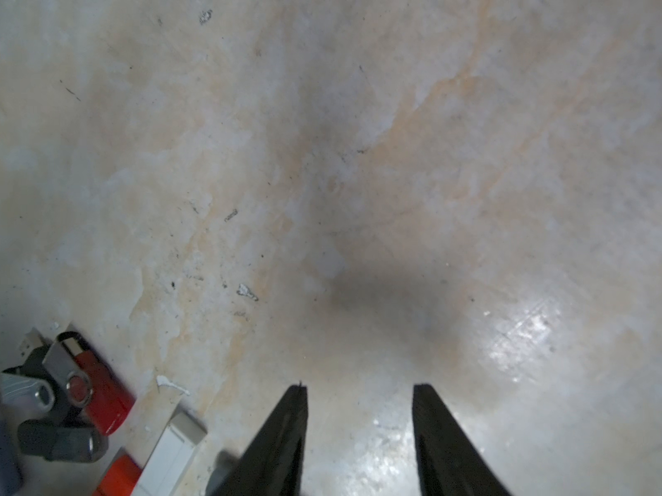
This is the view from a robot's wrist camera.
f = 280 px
> Tell me the distance between the camera and the point at 568,185. (in centimeters) Use a full sentence.
The range from the camera to the point at 568,185 is 9.4 centimetres.
> How far is the point at 254,161 from where the picture was taken, in centimeters? Use a full sentence.
From the lens, the point at 254,161 is about 12.7 centimetres away.
> Would you say the point at 593,347 lies more than 20 centimetres from where the camera is? True or false?
False
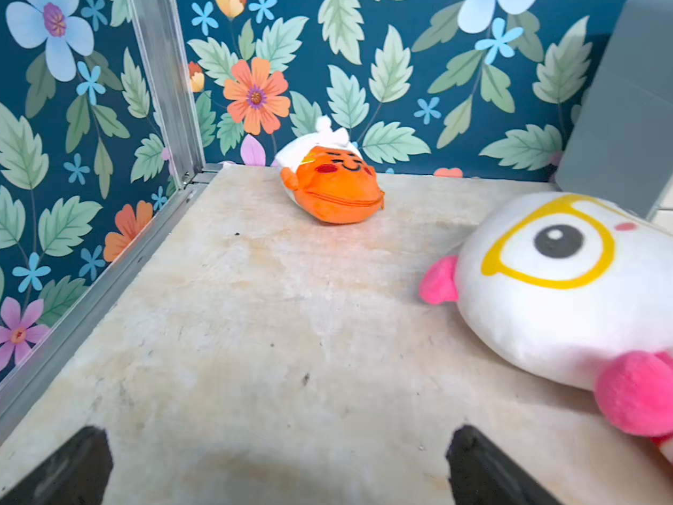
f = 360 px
> Tell me the distance between the camera and the point at 237,215. (in centimeters) Use a full sentence.
The range from the camera to the point at 237,215 is 37.9 centimetres.
> How far is the point at 331,168 from where the picture was taken, in centimeters? Use a full sentence.
From the lens, the point at 331,168 is about 31.7 centimetres away.
> Would you say the point at 84,370 lies more than 30 centimetres from where the camera is? True or false?
False
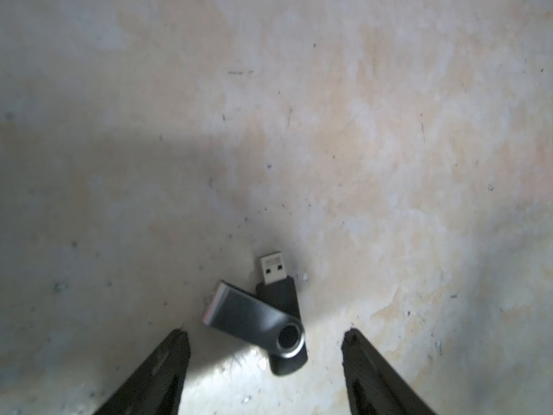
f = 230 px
> Tell me the distance between the camera and the point at 64,206. (in centimeters) Use a full sentence.
The range from the camera to the point at 64,206 is 7.6 centimetres.
> How far is the point at 39,174 from where the picture was taken, in centimeters? Use a full sentence.
From the lens, the point at 39,174 is about 7.3 centimetres away.
> Would you say the point at 353,377 lies more than 5 centimetres from where the camera is? True or false?
True
